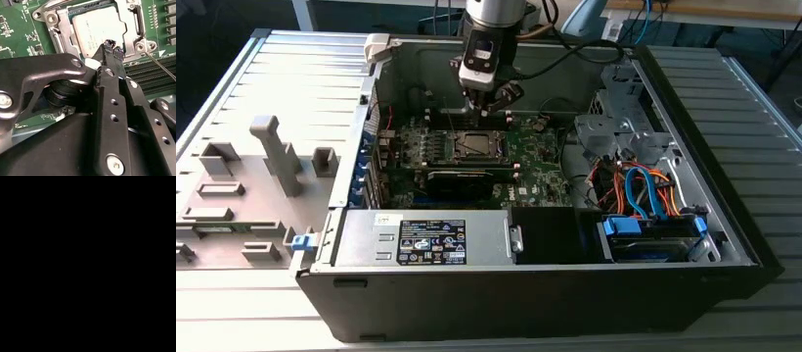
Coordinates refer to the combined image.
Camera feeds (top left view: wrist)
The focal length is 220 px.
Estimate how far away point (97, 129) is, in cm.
7.6
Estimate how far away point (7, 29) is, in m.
0.197
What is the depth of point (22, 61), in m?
0.095
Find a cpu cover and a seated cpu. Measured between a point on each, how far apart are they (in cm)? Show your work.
Cpu cover: pixel (134, 4), depth ≈ 18.9 cm
Seated cpu: pixel (98, 32), depth ≈ 19.4 cm
Offset across the image ≈ 3.9 cm
Depth offset = 19.4 − 18.9 = 0.5 cm
Total distance = √(offset across the image² + depth offset²) = √(3.9² + 0.5²) = 3.9 cm
